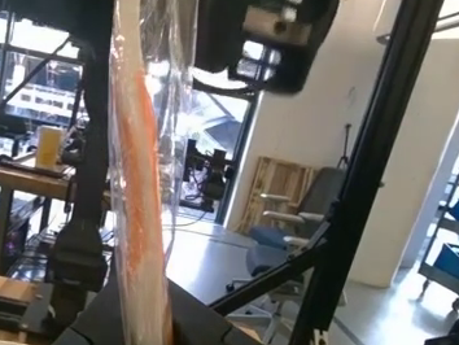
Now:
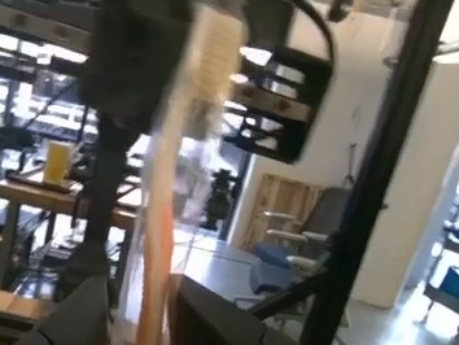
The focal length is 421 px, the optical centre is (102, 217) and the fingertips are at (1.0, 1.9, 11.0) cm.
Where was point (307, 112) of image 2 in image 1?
[308, 33]
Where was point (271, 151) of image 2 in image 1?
[269, 84]
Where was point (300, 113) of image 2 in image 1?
[300, 36]
